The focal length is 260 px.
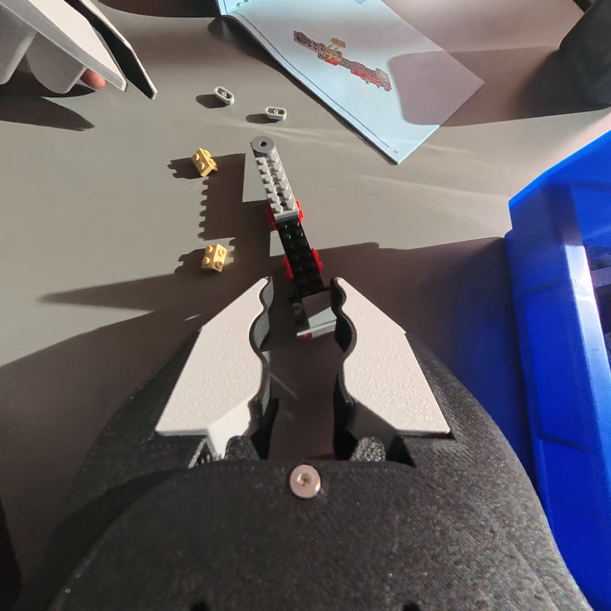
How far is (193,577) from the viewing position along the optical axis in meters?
0.039

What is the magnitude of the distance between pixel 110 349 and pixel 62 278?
5.4cm

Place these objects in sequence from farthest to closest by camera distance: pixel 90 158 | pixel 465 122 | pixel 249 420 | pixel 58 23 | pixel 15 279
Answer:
pixel 465 122 → pixel 90 158 → pixel 15 279 → pixel 58 23 → pixel 249 420

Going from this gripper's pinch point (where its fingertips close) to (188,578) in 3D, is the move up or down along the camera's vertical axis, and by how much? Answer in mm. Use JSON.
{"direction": "down", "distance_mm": 56}

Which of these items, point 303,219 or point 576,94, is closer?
point 303,219

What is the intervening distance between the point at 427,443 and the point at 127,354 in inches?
6.19

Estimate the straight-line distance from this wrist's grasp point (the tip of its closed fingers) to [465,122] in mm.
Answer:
201

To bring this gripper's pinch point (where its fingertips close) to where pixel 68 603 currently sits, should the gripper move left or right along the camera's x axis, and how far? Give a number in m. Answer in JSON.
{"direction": "left", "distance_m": 0.033}

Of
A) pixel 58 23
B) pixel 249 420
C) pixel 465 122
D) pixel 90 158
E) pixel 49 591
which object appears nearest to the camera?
pixel 49 591

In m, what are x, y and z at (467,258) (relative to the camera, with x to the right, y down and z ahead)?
(0.115, -0.034, 0.183)

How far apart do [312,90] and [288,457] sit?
0.866 feet

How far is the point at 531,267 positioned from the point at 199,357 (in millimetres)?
179

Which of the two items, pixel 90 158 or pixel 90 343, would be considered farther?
pixel 90 158

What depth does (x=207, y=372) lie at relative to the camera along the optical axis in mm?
78

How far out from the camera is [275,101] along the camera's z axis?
7.88 inches

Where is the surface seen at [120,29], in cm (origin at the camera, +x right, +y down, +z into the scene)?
(-14.6, -21.7, 20.2)

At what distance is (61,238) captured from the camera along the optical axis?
0.524ft

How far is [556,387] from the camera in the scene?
126 mm

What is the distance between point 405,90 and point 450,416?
260mm

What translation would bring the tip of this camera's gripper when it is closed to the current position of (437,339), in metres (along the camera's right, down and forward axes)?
(0.087, 0.037, 0.014)

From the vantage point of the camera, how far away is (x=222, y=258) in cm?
16.3

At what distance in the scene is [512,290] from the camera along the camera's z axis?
0.577 feet

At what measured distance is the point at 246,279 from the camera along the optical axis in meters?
0.165

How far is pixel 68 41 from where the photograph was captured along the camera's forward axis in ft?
0.414

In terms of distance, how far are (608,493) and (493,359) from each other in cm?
7.5

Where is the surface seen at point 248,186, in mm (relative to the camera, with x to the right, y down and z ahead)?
(-40, -84, 181)

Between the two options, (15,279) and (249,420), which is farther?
(15,279)
